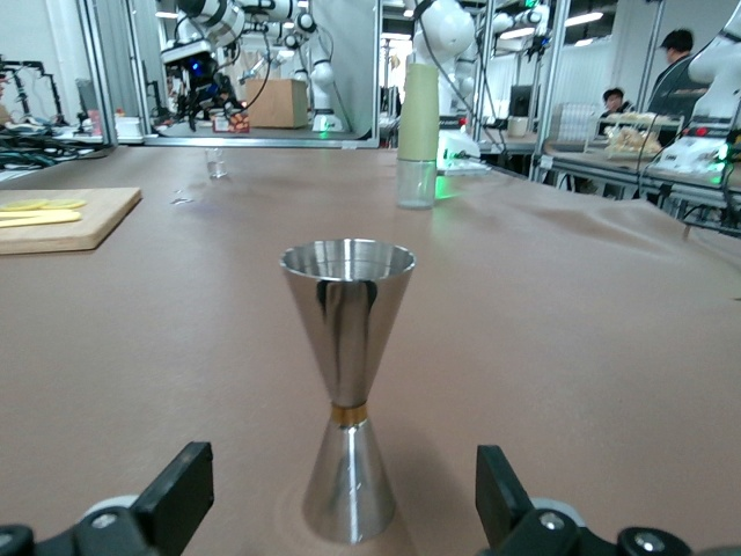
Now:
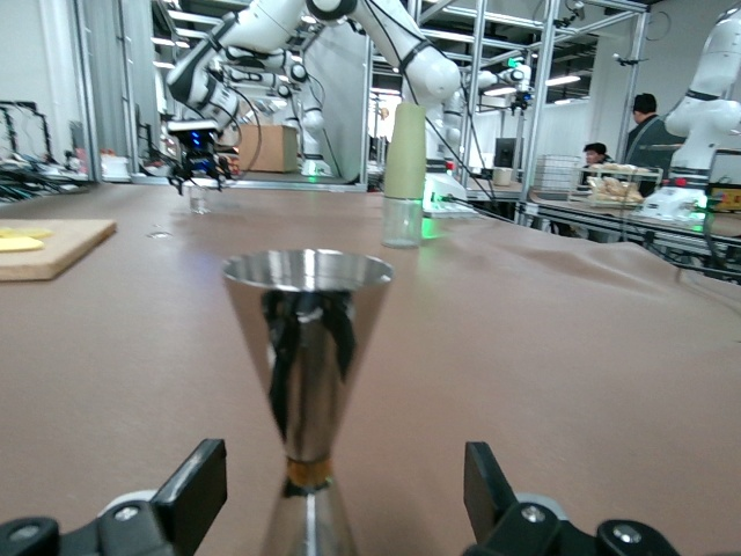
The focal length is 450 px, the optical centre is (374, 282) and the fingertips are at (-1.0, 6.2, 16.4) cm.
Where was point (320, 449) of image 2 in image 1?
[357, 395]
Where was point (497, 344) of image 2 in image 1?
[506, 304]
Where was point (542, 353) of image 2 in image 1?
[548, 312]
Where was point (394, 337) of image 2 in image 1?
[411, 298]
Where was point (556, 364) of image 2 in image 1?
[560, 322]
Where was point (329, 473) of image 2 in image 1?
[365, 416]
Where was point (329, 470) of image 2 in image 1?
[365, 414]
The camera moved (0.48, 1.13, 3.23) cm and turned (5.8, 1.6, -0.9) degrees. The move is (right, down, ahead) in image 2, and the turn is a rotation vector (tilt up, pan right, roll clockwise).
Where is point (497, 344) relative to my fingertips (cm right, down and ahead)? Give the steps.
Match in image 1: (506, 304)
Lens distortion: small
With the camera's turn undone = (506, 304) rotated by (-5.8, -1.6, 0.9) degrees = (493, 352)
Disparity in y = 352 - 344 = 8 px, too small to triangulate
Depth by eye ~ 38.0 cm
Right of the camera = (x - centre x) * depth / focal length = (497 - 374) * 38.0 / 450 = 10.4 cm
Down from the camera = (y - centre y) * depth / focal length = (344 - 282) * 38.0 / 450 = 5.2 cm
Offset = (right, down, depth) - fingertips = (10.4, 5.2, 38.0) - (-1.0, 6.2, 16.4) = (11.4, -1.0, 21.6) cm
Is that point where the fingertips would close? no
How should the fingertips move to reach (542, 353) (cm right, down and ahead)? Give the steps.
Match in image 1: (548, 312)
Lens distortion: small
With the camera's turn undone = (548, 312) rotated by (-5.8, -1.6, 0.9) degrees = (535, 360)
Disparity in x = 535 - 542 = -7 px, too small to triangulate
Depth by eye ~ 36.6 cm
Right of the camera = (x - centre x) * depth / focal length = (542 - 374) * 36.6 / 450 = 13.7 cm
Down from the camera = (y - centre y) * depth / focal length = (353 - 282) * 36.6 / 450 = 5.8 cm
Offset = (right, down, depth) - fingertips = (13.7, 5.8, 36.6) - (-1.0, 6.2, 16.4) = (14.7, -0.4, 20.2) cm
Is that point where the fingertips would close? no
